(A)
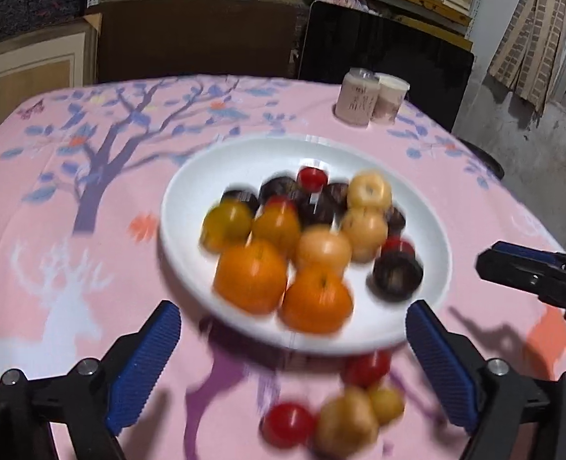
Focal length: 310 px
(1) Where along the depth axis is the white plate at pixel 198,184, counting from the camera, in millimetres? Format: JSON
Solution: {"result_mm": 272}
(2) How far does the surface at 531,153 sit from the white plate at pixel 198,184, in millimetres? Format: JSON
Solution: {"result_mm": 1621}
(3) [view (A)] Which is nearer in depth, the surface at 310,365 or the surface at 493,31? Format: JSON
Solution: {"result": "surface at 310,365"}
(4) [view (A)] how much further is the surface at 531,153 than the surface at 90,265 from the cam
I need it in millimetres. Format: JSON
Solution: {"result_mm": 912}
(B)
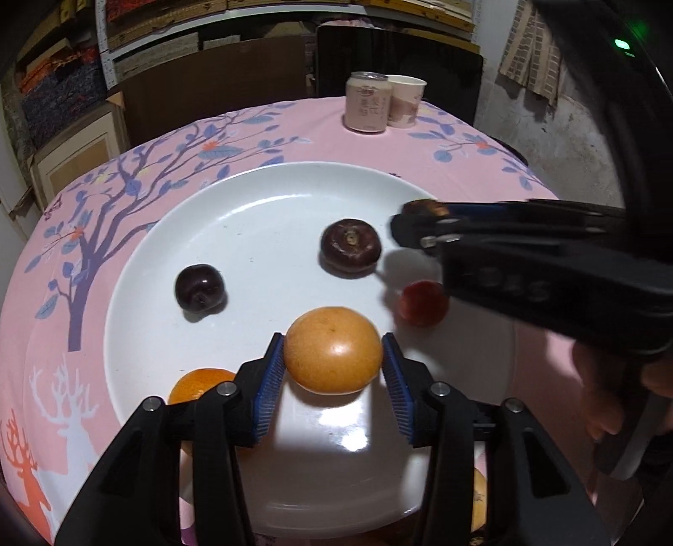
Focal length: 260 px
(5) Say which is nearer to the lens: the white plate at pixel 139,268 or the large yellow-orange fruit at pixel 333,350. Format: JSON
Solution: {"result": "large yellow-orange fruit"}
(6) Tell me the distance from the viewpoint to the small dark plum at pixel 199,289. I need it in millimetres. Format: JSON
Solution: {"result_mm": 137}
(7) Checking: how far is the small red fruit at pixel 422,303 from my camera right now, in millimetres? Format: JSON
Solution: {"result_mm": 139}
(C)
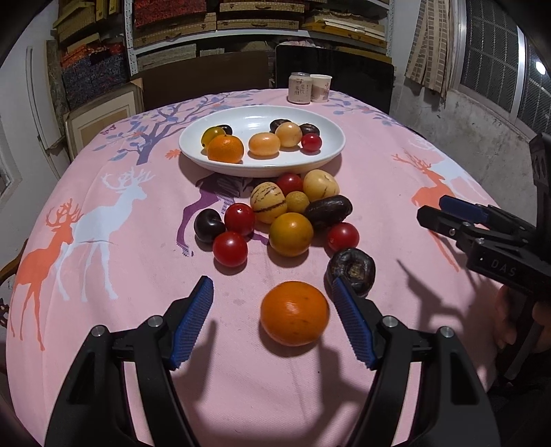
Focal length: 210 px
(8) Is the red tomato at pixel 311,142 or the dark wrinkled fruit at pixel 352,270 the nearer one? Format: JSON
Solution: {"result": "dark wrinkled fruit"}
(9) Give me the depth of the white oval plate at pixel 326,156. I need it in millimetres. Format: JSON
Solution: {"result_mm": 238}
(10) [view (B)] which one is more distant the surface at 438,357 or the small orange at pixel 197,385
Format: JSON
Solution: {"result": "surface at 438,357"}
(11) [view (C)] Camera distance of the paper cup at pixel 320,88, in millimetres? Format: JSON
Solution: {"result_mm": 505}
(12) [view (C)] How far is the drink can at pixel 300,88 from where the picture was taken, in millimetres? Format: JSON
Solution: {"result_mm": 483}
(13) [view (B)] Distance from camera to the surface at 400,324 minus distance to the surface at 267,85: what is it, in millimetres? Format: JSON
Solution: {"result_mm": -723}
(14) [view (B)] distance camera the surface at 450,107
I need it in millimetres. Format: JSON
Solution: {"result_mm": 1141}
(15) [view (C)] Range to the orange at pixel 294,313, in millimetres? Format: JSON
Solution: {"result_mm": 114}
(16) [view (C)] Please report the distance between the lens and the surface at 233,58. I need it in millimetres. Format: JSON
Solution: {"result_mm": 1009}
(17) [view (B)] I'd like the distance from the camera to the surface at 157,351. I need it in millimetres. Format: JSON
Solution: {"result_mm": 131}
